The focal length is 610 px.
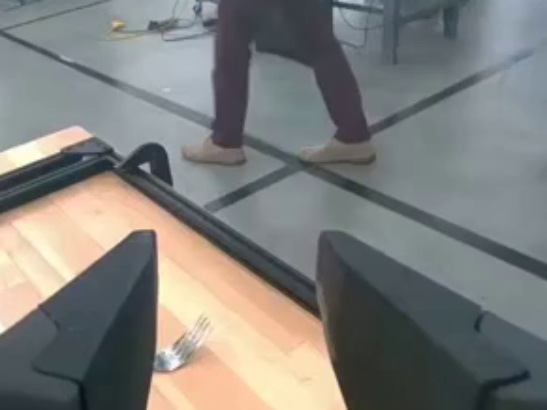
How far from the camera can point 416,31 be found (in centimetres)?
424.8

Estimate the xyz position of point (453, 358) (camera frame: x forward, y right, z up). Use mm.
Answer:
(68, 18, -16)

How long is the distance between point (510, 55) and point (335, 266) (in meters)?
4.06

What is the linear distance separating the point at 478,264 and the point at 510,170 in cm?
69.7

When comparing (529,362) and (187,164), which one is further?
(187,164)

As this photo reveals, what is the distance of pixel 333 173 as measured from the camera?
2.69 metres

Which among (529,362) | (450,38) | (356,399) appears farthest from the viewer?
(450,38)

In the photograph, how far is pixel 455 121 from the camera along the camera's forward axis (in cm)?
309.5

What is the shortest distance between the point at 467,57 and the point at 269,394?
3650 mm

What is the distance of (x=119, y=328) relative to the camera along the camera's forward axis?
0.243 feet

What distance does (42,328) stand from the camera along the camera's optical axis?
66 millimetres

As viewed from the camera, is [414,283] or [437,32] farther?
[437,32]

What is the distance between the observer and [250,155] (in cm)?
286.7

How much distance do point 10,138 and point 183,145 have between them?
3.297 feet

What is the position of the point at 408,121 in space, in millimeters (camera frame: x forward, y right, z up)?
(3115, 652, 420)

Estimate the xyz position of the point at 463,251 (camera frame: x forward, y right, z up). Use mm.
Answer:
(2204, 631, -152)

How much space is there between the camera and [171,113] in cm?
327.6

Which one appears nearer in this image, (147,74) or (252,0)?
(252,0)

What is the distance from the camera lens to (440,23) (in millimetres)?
4342

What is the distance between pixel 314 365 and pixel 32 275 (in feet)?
1.09

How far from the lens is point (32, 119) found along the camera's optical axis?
10.888ft

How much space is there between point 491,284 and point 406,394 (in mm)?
2089

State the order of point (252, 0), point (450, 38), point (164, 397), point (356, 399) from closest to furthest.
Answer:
point (356, 399), point (164, 397), point (252, 0), point (450, 38)
